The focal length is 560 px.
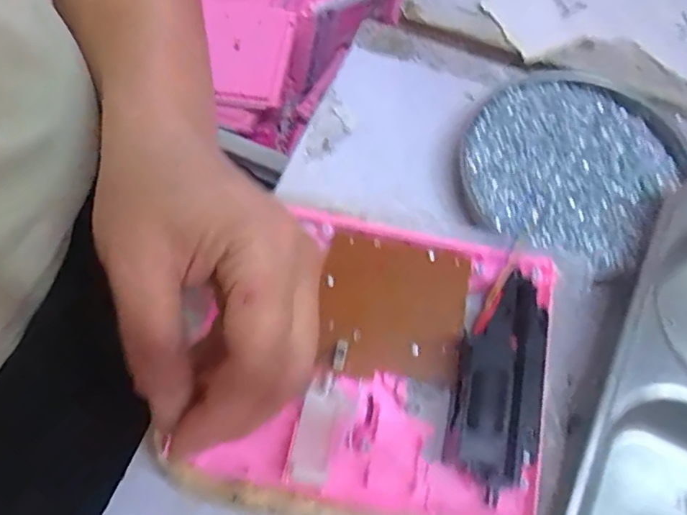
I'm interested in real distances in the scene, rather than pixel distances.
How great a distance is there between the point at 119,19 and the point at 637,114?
0.306 metres

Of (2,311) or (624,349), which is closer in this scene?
(2,311)

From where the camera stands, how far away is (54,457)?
0.397 m

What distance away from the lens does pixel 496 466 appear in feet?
0.739

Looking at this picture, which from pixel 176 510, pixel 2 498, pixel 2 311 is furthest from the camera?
pixel 2 498

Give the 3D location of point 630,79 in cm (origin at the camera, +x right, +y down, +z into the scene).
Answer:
(18.9, -11.7, 36.8)

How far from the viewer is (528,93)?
0.351 metres

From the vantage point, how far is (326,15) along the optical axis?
0.700 metres

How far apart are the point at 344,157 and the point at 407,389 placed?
6.28 inches

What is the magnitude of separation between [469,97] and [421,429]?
0.737 ft

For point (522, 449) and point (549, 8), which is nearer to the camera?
point (522, 449)

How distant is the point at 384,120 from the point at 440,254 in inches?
4.93

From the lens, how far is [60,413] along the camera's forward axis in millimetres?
406

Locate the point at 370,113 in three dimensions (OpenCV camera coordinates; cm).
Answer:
(1.8, -9.7, 37.6)

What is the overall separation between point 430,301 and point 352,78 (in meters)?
0.185

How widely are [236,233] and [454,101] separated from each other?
0.240 meters

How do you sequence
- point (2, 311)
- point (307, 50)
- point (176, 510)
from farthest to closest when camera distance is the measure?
point (307, 50) > point (176, 510) > point (2, 311)

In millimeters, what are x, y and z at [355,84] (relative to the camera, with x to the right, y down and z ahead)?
(9, -119, 385)

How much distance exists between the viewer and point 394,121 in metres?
0.373

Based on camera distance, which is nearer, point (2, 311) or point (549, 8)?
point (2, 311)

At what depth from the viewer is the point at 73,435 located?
0.406 meters

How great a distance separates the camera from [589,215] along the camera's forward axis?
0.326 meters

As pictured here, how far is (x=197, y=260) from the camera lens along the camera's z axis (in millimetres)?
193
